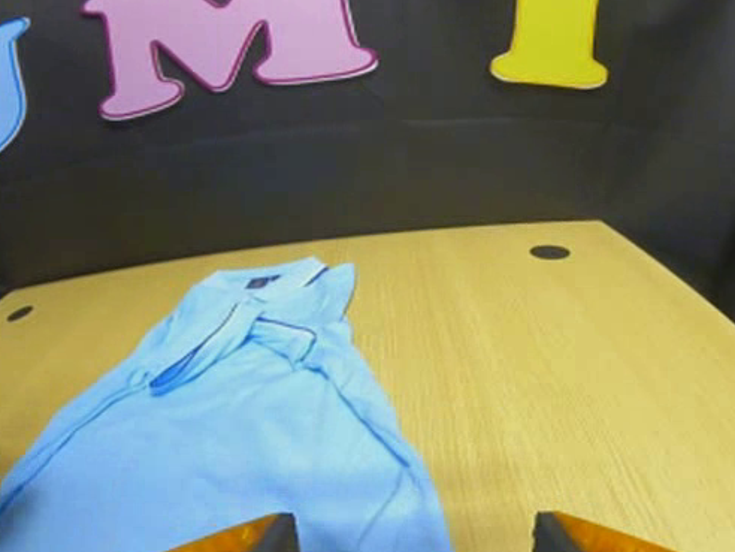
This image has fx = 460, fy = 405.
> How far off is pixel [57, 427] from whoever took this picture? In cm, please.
34.7 cm
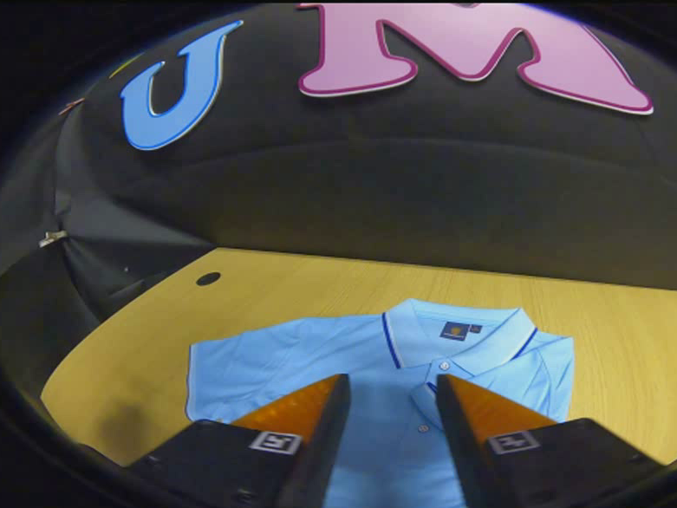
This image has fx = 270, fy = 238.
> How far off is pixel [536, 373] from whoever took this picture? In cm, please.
18.1 cm
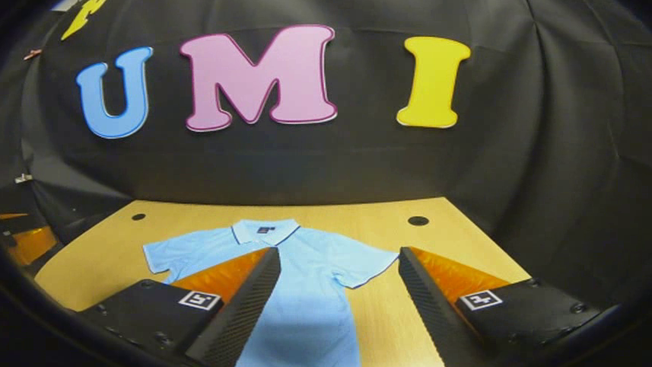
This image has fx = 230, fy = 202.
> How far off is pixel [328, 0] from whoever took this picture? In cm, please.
36.2 cm
